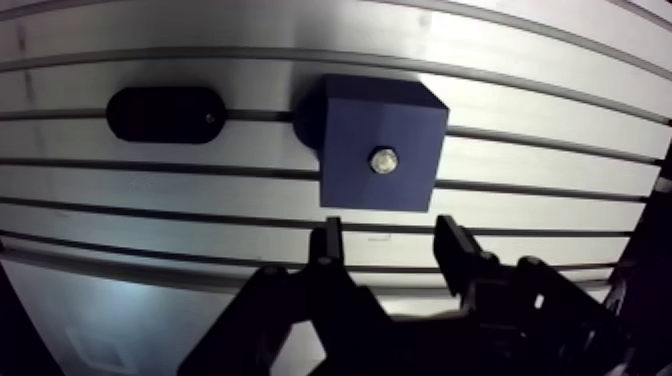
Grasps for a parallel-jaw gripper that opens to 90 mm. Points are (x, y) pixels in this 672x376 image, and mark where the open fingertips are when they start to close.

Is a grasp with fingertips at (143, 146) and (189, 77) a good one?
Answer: No

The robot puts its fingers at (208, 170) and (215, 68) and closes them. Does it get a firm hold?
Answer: No

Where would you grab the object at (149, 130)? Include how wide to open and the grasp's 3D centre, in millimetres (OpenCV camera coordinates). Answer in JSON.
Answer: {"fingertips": [[163, 74], [166, 149]], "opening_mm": 65, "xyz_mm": [-126, -63, 287]}

